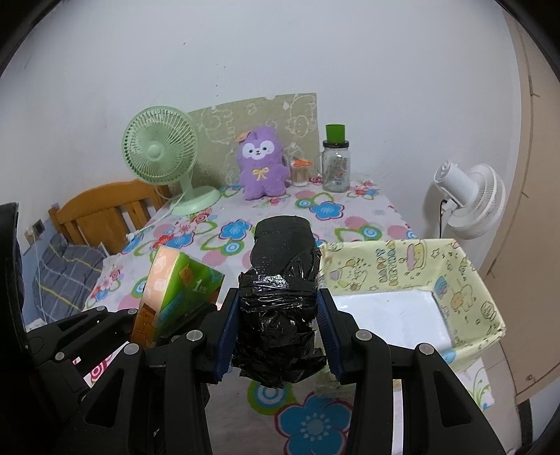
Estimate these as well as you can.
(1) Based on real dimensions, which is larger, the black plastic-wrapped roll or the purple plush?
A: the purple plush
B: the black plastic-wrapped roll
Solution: A
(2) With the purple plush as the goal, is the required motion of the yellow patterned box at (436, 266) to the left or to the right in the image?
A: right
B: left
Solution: B
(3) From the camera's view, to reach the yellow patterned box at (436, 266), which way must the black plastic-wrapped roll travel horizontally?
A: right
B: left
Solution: A
